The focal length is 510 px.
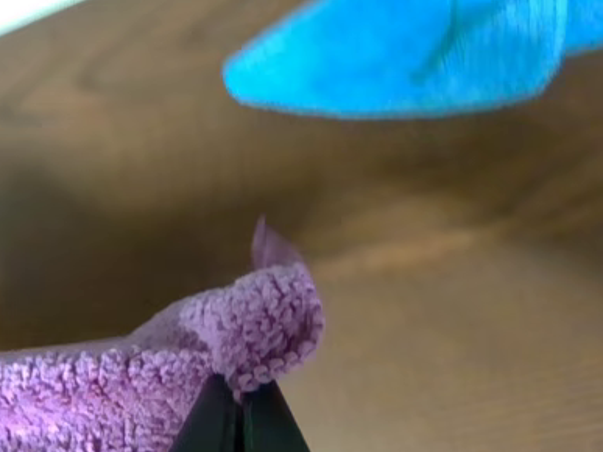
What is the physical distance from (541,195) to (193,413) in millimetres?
323

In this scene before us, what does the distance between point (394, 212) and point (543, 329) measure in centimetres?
11.3

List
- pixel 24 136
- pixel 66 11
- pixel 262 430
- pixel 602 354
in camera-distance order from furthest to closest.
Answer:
pixel 66 11, pixel 24 136, pixel 602 354, pixel 262 430

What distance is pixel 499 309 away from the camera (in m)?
0.328

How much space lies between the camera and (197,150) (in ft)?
1.306

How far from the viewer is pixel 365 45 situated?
359 millimetres

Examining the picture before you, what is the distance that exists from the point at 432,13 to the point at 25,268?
14.27 inches

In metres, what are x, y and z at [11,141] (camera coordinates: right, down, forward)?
(-0.266, -0.078, 0.434)

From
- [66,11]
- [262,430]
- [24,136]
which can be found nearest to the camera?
[262,430]

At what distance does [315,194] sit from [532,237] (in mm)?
142

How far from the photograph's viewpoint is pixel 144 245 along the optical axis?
0.380 metres

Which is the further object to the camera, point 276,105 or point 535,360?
point 276,105

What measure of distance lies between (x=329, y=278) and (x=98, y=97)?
263 mm

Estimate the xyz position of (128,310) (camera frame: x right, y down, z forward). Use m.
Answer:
(-0.129, 0.064, 0.365)

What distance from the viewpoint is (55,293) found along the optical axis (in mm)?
378

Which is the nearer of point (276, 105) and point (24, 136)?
point (276, 105)

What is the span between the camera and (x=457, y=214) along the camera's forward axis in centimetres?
35.0

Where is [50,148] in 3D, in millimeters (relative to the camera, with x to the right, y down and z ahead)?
(-222, -69, 424)

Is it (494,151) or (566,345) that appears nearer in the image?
(566,345)

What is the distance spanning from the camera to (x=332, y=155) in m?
0.378

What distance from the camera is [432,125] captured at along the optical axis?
1.222 feet

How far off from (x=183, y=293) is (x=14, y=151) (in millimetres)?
220

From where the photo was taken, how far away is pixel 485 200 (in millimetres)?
350
